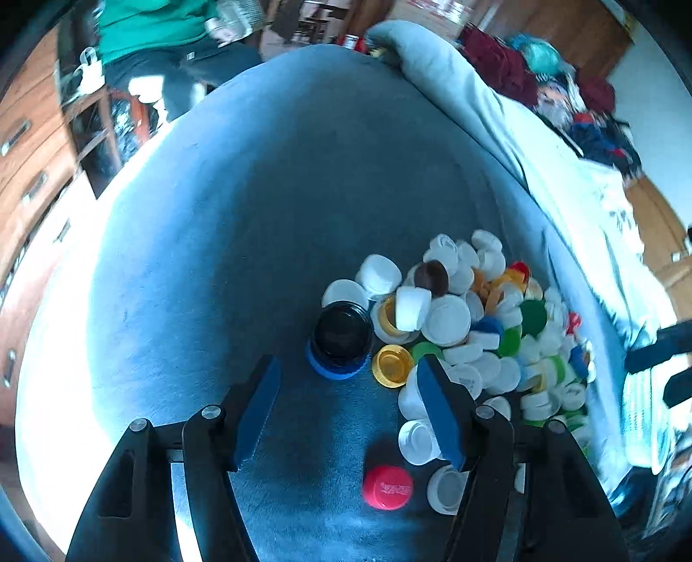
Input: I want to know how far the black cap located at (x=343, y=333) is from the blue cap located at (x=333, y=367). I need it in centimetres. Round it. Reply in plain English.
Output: About 2 cm.
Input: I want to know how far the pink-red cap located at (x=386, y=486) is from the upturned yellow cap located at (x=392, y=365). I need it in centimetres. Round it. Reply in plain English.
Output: About 8 cm.
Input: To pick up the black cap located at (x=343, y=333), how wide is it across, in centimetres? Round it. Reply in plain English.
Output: It measures about 4 cm.
